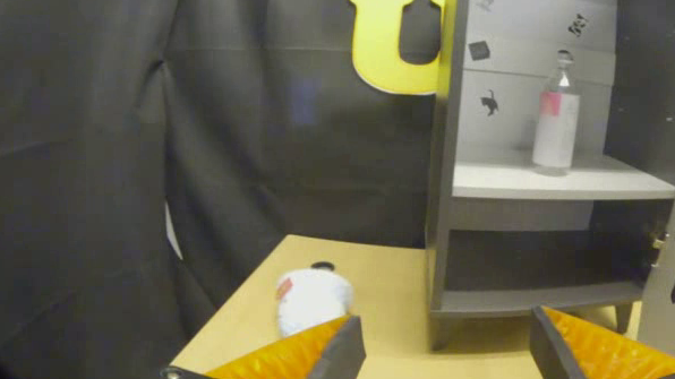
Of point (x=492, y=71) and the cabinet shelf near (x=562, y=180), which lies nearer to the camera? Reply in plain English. That's the cabinet shelf near (x=562, y=180).
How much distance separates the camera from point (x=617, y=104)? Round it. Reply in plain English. 16 cm or so.
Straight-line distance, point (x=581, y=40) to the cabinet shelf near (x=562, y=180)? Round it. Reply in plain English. About 11 cm, straight-line.
